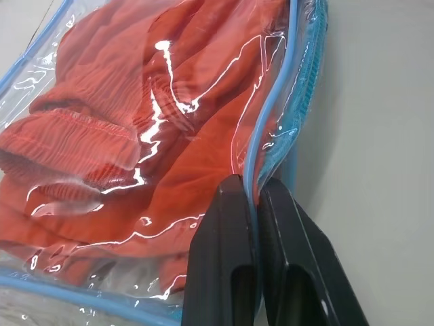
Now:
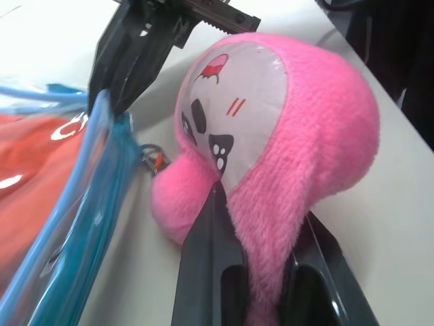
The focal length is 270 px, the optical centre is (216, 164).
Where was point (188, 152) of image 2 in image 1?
out of view
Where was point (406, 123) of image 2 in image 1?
out of view
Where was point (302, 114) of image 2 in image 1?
out of view
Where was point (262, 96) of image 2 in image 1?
out of view
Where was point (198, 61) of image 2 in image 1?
out of view
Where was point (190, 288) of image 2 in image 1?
on the gripper
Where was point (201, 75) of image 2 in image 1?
out of view
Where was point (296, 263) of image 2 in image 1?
on the gripper
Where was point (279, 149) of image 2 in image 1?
out of view
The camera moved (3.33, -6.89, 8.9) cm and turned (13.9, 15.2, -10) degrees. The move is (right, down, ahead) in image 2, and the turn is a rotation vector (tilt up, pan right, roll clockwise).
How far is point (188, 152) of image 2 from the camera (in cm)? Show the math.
Match in image 1: out of view, so can't triangulate
Depth ≈ 10.6 cm
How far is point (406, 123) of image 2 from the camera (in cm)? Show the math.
Match in image 1: out of view, so can't triangulate
Depth ≈ 17.2 cm
